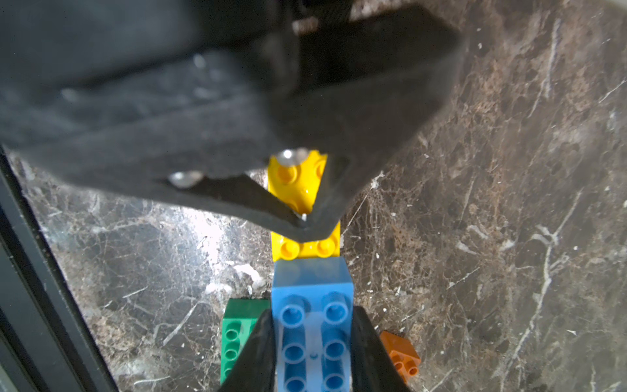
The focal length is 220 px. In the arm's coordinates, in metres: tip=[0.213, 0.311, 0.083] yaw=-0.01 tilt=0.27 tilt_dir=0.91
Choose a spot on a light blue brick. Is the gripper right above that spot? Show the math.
Light blue brick: at (312, 295)
Going straight down, the gripper lands at: (313, 321)
Gap right in the picture ≈ -0.002 m
Gap up in the picture ≈ 0.015 m
Picture right, in the arm's axes = (cos(yaw), sin(yaw)) = (cos(-0.01), sin(-0.01)) = (1.000, -0.010)
Picture up, in the arm's axes = (-sin(yaw), cos(yaw)) = (0.010, 1.000)
Move = gap right * picture right + gap up * picture up = -0.002 * (1.000, -0.010) + 0.015 * (0.010, 1.000) = (-0.002, 0.015) m
Goal = tip + move = (0.213, 0.311) + (-0.002, 0.015) = (0.211, 0.326) m
Distance to move = sqrt((-0.002)^2 + 0.015^2) = 0.015 m
Lined up (within 0.02 m)? 0.015 < 0.02, so yes
